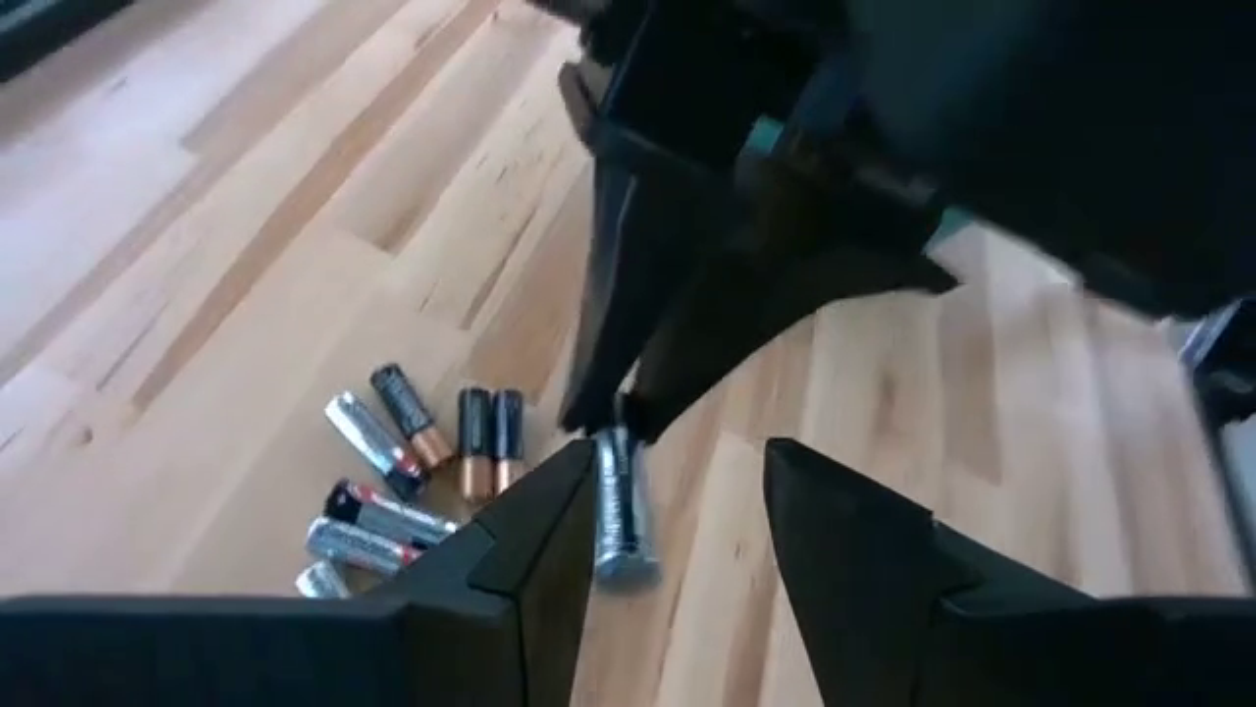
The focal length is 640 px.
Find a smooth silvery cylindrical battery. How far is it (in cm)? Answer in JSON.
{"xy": [625, 560], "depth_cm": 11.8}
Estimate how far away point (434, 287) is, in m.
0.305
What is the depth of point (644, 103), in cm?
9.8
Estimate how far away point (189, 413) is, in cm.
24.2
